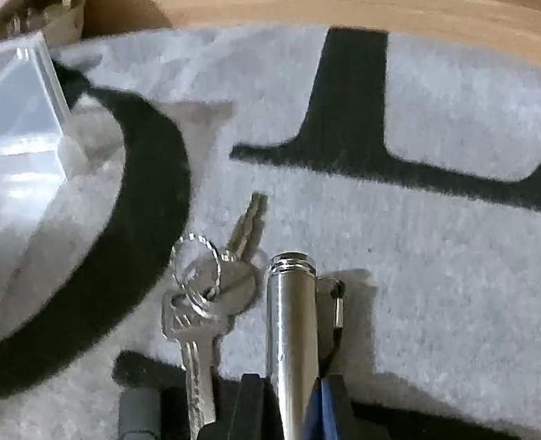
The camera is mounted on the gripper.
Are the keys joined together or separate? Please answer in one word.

Joined

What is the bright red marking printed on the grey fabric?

The large markings on the grey fabric are black, not red.

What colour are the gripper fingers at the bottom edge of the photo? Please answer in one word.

Black

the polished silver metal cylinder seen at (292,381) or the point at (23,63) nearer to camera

Between the point at (23,63) and the polished silver metal cylinder seen at (292,381), the nearer to the camera turns out to be the polished silver metal cylinder seen at (292,381).

